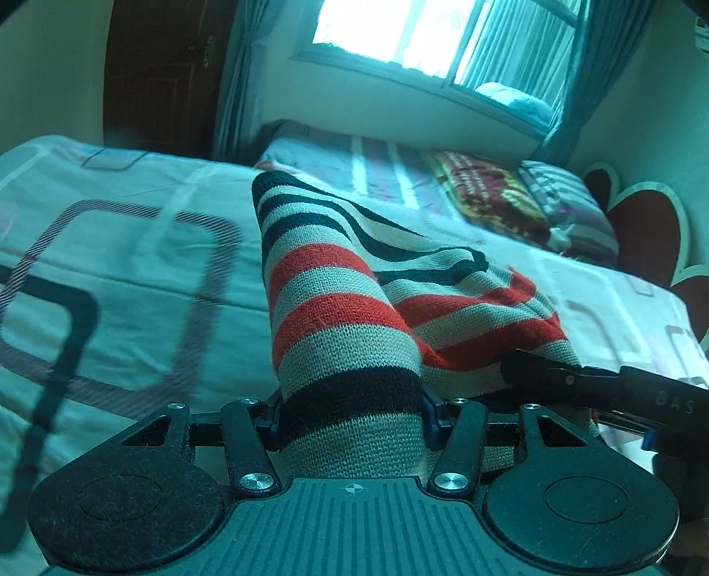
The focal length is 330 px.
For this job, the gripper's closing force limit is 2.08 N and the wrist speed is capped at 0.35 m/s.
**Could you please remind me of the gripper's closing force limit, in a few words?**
2.08 N

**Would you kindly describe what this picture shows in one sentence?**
A black gripper is at a piece of knitted fabric with dark, red and pale bands above a patterned bed, in a room with a curtained window and a door.

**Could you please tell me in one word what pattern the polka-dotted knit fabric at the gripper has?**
Striped

**Find which of the bed sheet at (132, 275) and the striped pillow at (566, 199) lies farther from the camera. Answer in a sentence.**
Between the bed sheet at (132, 275) and the striped pillow at (566, 199), the one lying at greater depth is the striped pillow.

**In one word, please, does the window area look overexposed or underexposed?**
Overexposed

